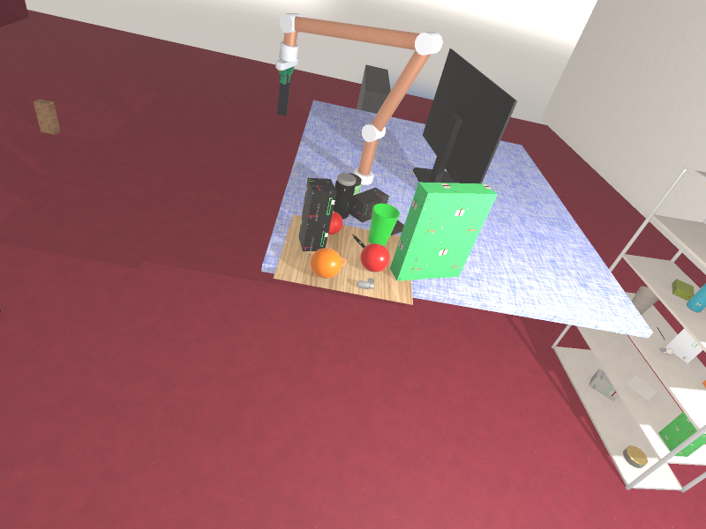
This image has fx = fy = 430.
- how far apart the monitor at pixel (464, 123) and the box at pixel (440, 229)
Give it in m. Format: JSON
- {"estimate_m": 0.63}
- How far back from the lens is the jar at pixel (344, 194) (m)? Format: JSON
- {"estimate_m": 1.35}
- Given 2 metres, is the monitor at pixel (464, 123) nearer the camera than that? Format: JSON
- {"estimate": true}
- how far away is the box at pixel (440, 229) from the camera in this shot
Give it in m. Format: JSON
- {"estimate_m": 1.14}
